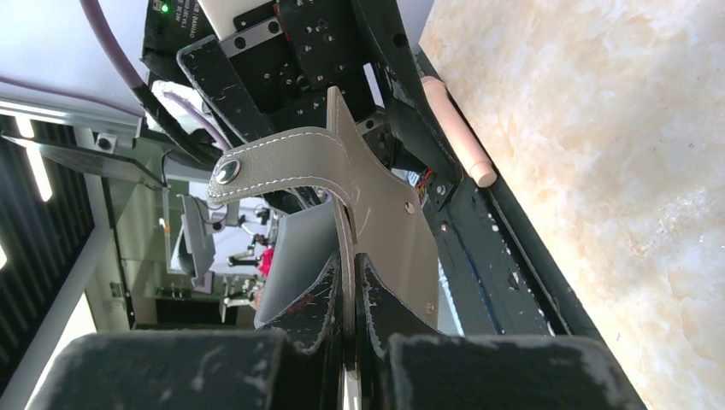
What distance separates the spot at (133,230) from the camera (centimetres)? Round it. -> 451 centimetres
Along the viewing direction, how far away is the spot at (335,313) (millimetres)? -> 87 millimetres
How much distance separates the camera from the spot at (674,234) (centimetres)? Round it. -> 24 centimetres
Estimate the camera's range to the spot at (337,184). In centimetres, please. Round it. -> 11 centimetres
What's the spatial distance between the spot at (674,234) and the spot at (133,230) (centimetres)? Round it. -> 524 centimetres
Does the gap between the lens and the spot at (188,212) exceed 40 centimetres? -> Yes
